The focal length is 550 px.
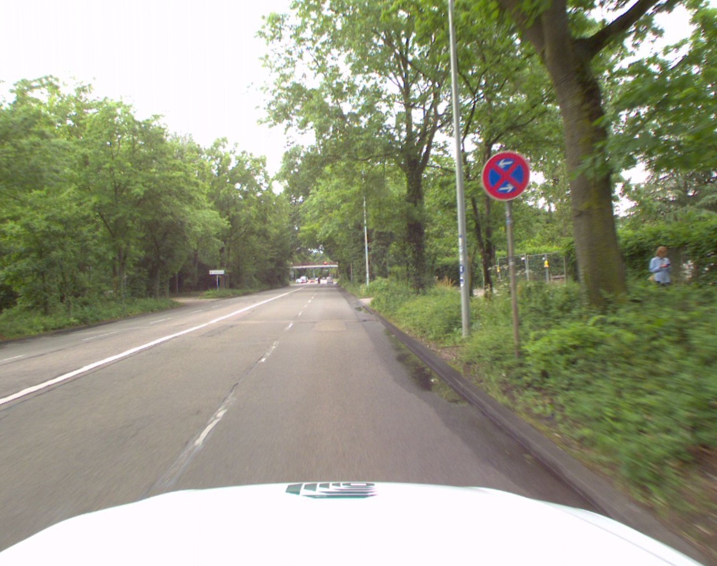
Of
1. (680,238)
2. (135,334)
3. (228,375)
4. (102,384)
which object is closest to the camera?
(102,384)

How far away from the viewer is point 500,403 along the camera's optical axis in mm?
6032

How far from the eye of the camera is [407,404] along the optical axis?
21.4 feet

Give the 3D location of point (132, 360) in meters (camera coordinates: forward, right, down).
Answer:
(9.88, -4.23, 1.42)

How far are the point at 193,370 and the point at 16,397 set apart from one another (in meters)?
2.61

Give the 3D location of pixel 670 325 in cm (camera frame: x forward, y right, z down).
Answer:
(576, 312, 42)

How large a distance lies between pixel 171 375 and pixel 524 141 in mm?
11030

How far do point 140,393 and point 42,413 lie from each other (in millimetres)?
1284

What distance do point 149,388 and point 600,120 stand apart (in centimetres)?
675

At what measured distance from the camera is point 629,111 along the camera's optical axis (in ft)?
22.2

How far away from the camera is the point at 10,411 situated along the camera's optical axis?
19.9 feet

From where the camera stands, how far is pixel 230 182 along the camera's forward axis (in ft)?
185

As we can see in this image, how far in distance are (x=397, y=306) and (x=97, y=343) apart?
8.98m

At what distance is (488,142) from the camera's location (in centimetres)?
1324

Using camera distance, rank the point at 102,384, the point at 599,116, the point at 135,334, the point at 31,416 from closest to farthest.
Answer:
the point at 31,416
the point at 599,116
the point at 102,384
the point at 135,334

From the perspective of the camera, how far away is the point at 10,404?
21.1 feet

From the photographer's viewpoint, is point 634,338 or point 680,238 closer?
point 634,338

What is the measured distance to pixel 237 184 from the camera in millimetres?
60239

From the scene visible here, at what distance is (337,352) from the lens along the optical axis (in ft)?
35.9

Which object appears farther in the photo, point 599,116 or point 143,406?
point 599,116

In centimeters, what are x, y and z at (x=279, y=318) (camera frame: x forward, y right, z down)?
(2015, -302, 129)

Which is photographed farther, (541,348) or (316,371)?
(316,371)

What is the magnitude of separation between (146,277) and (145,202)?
14.9ft
